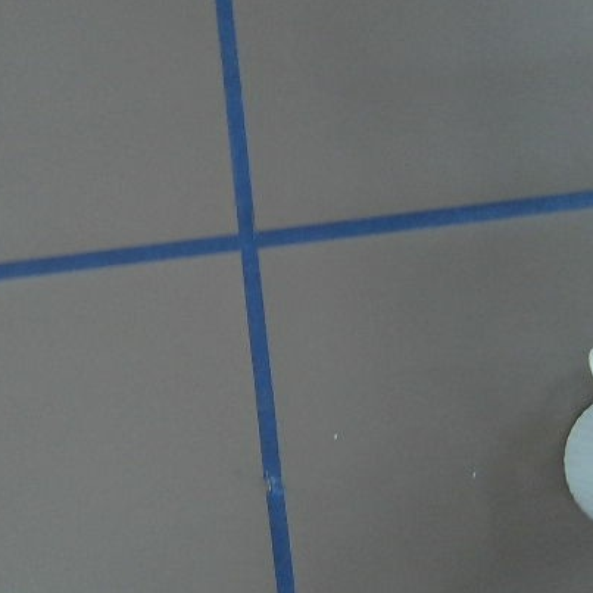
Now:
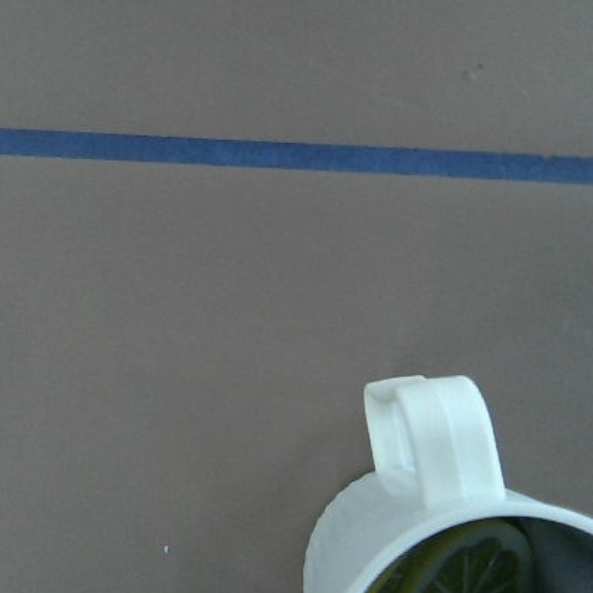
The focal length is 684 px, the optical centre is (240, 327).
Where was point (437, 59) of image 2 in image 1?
[586, 132]
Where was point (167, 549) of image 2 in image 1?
[476, 473]
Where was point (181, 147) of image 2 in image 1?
[433, 217]
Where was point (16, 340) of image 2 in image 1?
[352, 360]
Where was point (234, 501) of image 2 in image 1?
[513, 435]
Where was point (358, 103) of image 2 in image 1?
[541, 169]
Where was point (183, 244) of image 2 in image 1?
[447, 279]
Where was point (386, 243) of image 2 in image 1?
[576, 256]
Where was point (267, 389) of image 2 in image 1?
[519, 361]
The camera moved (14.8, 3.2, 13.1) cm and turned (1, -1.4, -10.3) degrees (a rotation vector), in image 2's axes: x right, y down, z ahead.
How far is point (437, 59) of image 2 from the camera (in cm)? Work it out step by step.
Match in image 1: (586, 132)
Lens distortion: small
Corrected for the turn = (586, 132) rotated by (-1, 1.4, 10.3) degrees = (634, 209)
Parallax in x = 634 − 437 = 197 px
Pixels from centre = 634 − 240 = 394 px
Depth = (focal length × move right − pixels from centre × move ahead) ÷ parallax = (684 × 14.8 − 394 × 13.1) ÷ 197 = (10123.2 − 5161.4) ÷ 197 = 4961.8 ÷ 197 = 25.2 cm
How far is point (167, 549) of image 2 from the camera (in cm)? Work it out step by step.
Match in image 1: (476, 473)
Lens distortion: small
Corrected for the turn = (476, 473) rotated by (-1, 1.4, 10.3) degrees = (464, 529)
Parallax in x = 464 − 167 = 297 px
Pixels from centre = 464 − 240 = 224 px
Depth = (focal length × move right − pixels from centre × move ahead) ÷ parallax = (684 × 14.8 − 224 × 13.1) ÷ 297 = (10123.2 − 2934.4) ÷ 297 = 7188.8 ÷ 297 = 24.2 cm
